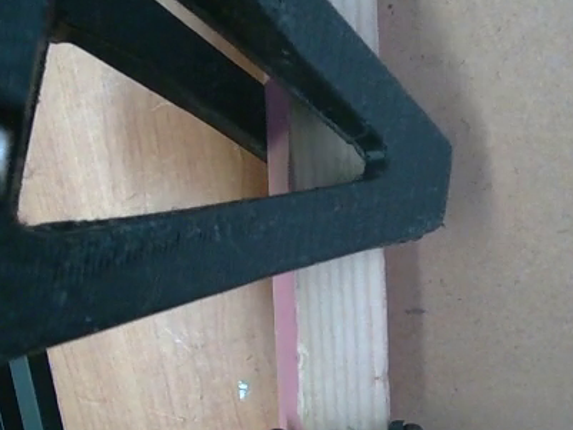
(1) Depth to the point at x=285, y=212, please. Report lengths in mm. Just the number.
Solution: 68
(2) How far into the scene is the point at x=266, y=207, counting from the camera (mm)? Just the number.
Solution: 66
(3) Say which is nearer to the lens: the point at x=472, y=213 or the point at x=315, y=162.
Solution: point at x=315, y=162
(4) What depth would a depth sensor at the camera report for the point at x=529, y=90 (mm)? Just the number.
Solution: 201
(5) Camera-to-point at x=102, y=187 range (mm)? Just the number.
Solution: 229
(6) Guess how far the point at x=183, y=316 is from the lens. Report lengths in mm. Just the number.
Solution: 224
